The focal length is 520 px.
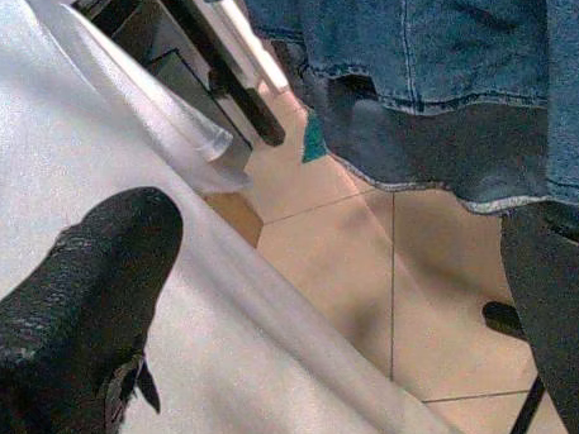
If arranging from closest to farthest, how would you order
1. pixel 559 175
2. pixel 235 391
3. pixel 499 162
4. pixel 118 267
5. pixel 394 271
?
1. pixel 118 267
2. pixel 559 175
3. pixel 235 391
4. pixel 499 162
5. pixel 394 271

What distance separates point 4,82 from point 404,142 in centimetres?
30.2

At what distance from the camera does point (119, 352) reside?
78 millimetres

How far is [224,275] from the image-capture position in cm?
35.8

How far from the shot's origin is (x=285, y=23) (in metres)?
0.412

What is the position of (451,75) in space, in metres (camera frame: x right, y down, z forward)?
(0.093, -0.081, 0.291)

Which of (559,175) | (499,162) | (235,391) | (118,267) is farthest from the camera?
(499,162)

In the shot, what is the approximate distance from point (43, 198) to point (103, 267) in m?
0.198

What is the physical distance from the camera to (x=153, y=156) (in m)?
0.348

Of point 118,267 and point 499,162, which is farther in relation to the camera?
point 499,162

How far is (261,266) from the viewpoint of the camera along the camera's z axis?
41.6cm

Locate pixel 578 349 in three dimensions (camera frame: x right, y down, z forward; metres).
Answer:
(0.043, 0.020, 0.078)

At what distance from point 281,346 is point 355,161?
0.196 m

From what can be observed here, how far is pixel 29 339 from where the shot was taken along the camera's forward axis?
0.199 feet

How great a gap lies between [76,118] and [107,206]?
22.8 cm

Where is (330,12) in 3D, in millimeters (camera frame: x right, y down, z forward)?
(27, -137, 337)

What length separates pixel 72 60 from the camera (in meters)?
0.318

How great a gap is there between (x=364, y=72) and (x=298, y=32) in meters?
0.089

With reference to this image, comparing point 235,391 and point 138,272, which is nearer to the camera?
point 138,272

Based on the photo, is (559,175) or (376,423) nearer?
(559,175)

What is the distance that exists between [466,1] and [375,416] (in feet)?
1.145

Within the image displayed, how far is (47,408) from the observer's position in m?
0.062

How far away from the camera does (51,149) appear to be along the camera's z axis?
0.868 feet
